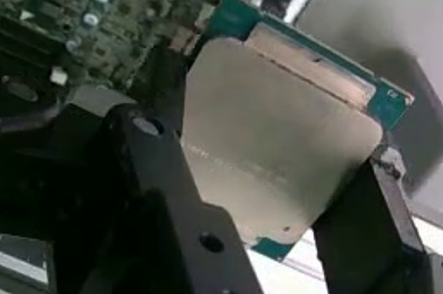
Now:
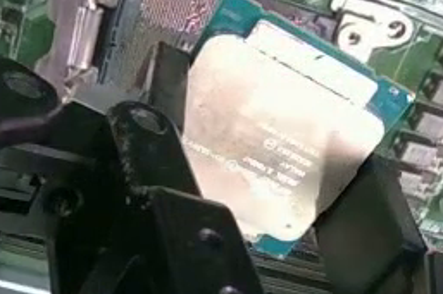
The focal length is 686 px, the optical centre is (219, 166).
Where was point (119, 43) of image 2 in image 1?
out of view
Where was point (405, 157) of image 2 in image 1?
out of view
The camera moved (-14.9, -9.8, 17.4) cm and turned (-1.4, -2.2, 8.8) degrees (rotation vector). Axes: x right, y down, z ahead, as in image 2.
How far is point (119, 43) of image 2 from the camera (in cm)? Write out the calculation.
In image 1: out of view, so can't triangulate
Depth ≈ 19.3 cm
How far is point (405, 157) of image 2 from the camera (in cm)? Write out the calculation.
In image 1: out of view, so can't triangulate
Depth ≈ 20.9 cm
